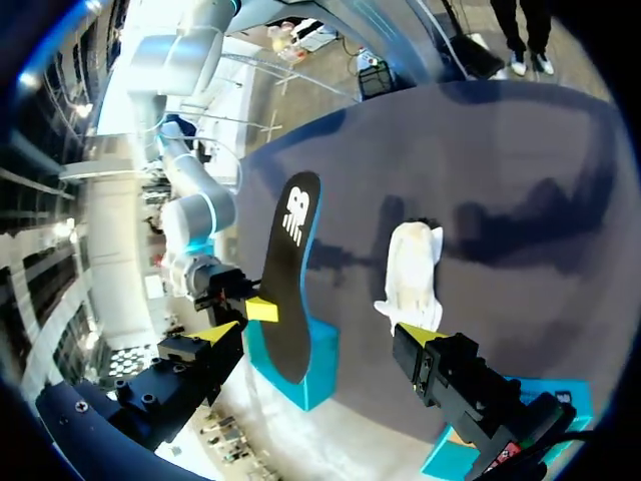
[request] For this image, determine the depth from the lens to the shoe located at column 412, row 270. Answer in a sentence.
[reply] Its depth is about 0.354 m.
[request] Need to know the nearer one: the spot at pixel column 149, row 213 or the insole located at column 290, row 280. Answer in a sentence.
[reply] The nearer one is the insole located at column 290, row 280.
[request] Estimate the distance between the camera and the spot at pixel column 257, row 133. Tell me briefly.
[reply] 2.260 m.
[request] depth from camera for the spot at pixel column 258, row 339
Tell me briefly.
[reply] Roughly 0.820 m.
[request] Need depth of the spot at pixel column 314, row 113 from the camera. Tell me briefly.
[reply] Approximately 1.603 m.
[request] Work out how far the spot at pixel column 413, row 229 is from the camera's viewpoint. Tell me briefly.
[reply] Depth: 0.333 m.
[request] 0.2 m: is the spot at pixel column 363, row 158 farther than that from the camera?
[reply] yes
